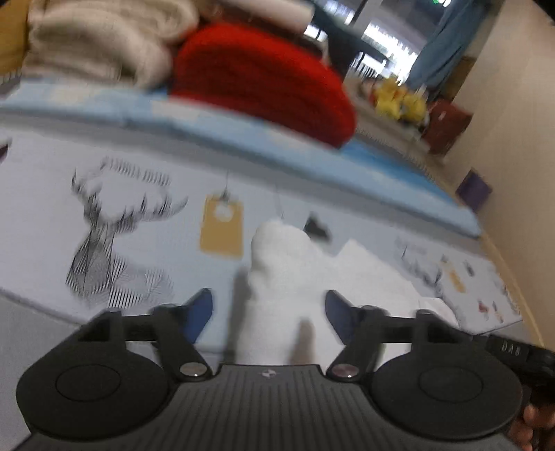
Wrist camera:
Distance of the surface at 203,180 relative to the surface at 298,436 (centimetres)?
41.3
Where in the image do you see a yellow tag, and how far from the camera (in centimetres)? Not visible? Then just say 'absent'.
222,227, 35.5 cm
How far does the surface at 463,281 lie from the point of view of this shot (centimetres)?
57.8
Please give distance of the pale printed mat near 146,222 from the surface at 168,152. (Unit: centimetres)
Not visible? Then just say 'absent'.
18.6
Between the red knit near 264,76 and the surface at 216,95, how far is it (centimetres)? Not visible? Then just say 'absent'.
13.9
